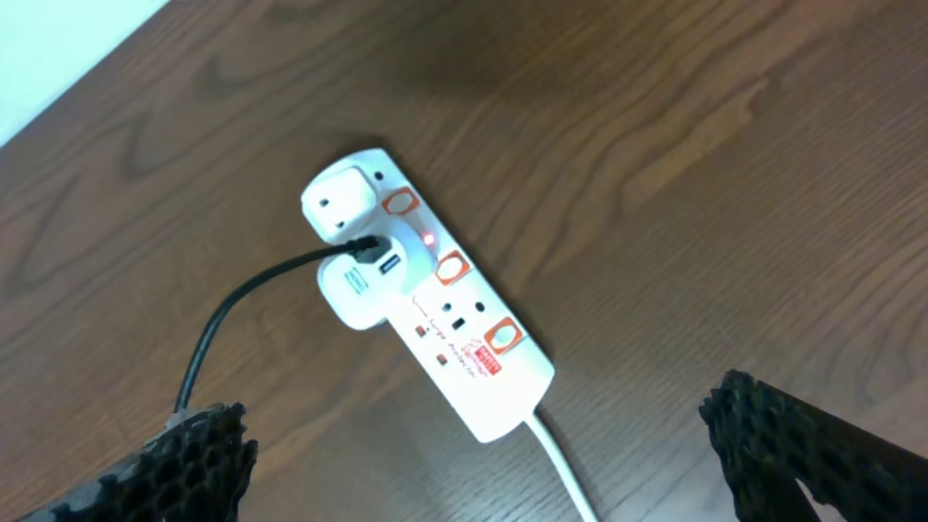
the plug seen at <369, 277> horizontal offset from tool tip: left by 5.4 cm
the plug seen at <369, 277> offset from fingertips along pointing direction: 17.3 cm
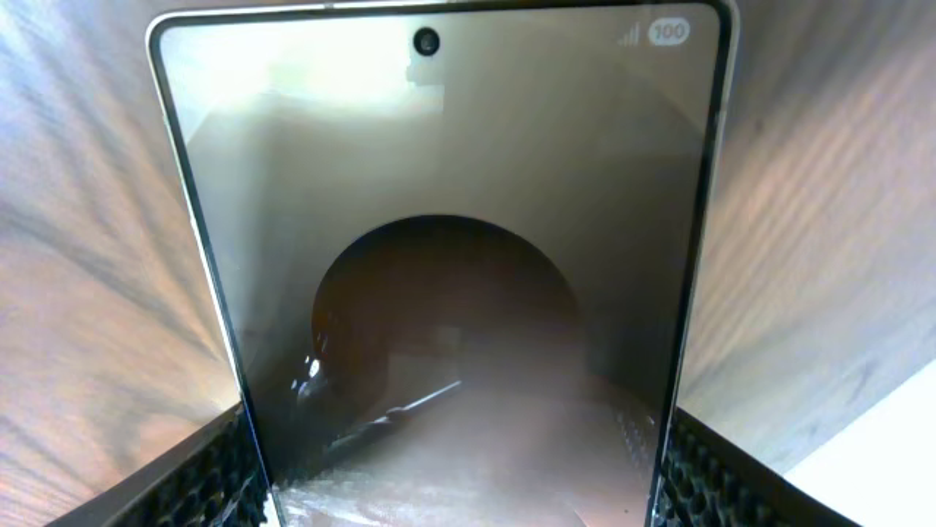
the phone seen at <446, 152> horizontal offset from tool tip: left by 0.3 cm
